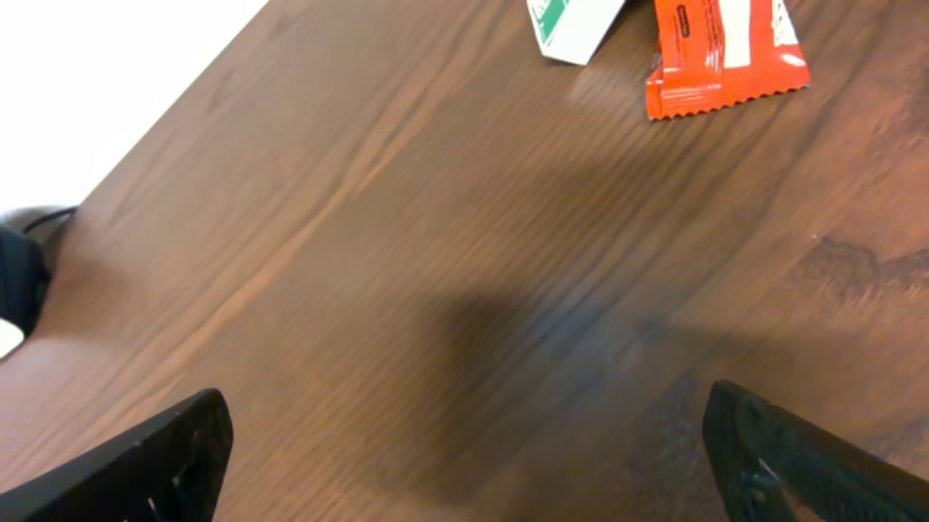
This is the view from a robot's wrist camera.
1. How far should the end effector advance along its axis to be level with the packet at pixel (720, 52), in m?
0.109 m
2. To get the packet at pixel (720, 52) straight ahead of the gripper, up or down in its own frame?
up
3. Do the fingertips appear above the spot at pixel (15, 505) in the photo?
yes
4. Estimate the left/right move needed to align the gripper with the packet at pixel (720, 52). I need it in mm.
91 mm to the right
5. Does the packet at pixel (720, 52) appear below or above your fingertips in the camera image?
above
